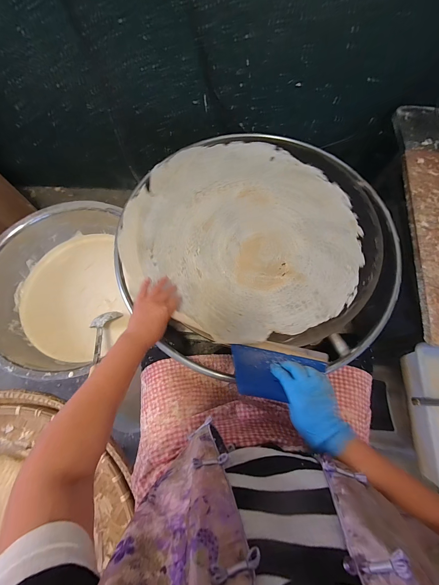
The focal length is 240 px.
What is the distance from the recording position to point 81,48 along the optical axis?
735 millimetres

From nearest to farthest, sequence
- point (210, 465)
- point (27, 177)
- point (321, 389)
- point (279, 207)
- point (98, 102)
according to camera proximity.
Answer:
point (210, 465), point (321, 389), point (279, 207), point (98, 102), point (27, 177)

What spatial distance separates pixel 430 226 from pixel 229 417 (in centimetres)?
68.6

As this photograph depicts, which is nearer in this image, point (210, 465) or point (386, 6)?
point (210, 465)

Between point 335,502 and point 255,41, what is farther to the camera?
point 255,41

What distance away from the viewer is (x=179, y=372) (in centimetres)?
56.6

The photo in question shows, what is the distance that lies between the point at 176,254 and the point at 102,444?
0.38 meters

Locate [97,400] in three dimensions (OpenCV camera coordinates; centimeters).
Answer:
(-16.8, 14.9, 33.7)

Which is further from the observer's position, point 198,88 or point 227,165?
point 198,88

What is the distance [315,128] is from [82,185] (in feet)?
3.68

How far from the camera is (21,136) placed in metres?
1.01

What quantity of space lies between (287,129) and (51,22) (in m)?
0.80

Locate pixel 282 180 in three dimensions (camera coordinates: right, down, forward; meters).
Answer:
(0.166, -0.293, 0.640)

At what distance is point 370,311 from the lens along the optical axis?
106.9 centimetres

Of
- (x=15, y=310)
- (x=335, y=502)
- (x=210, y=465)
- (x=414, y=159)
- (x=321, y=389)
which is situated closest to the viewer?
(x=335, y=502)

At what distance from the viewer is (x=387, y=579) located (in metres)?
0.17

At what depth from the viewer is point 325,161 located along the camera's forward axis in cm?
66.2

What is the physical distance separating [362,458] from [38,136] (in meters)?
1.47

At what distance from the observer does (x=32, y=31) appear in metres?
0.70

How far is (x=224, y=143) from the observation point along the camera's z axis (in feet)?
2.21

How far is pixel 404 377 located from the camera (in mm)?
710

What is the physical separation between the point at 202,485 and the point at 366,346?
448mm

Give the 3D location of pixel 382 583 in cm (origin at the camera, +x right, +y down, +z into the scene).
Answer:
(11.3, 20.2, 16.9)
